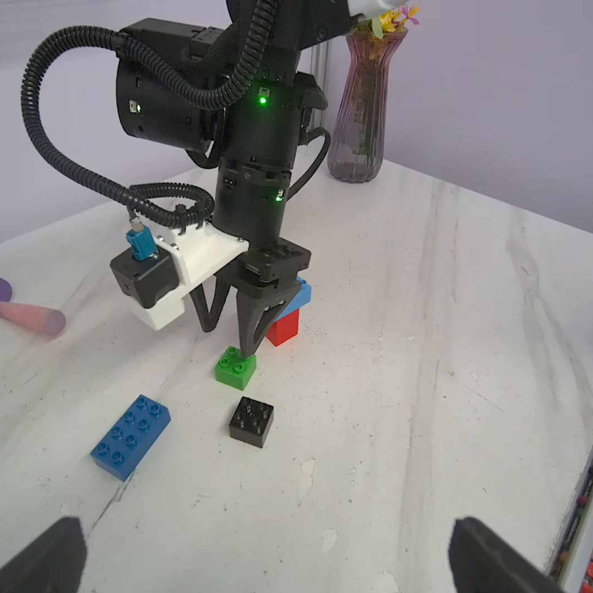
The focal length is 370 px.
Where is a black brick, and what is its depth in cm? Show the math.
Pixel: (252, 421)
Endpoints: (232, 414), (270, 428)
Apparent span = sqrt((270 - 232)^2 + (428 - 414)^2) = 40 px
True span: about 3.7 cm
Depth = focal length * true span / apparent span = 370 * 3.7 / 40 = 34.2 cm
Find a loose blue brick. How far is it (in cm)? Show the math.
Pixel: (132, 437)
Endpoints: (114, 424), (150, 449)
Apparent span = sqrt((150 - 114)^2 + (449 - 424)^2) = 44 px
True span: about 3.7 cm
Depth = focal length * true span / apparent span = 370 * 3.7 / 44 = 31.1 cm
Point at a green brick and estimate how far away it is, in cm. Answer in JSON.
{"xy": [236, 368], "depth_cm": 37.8}
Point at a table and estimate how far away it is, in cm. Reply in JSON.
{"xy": [382, 402], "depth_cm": 37.4}
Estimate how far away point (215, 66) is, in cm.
24.1
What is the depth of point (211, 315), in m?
0.360
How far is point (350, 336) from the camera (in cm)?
43.5
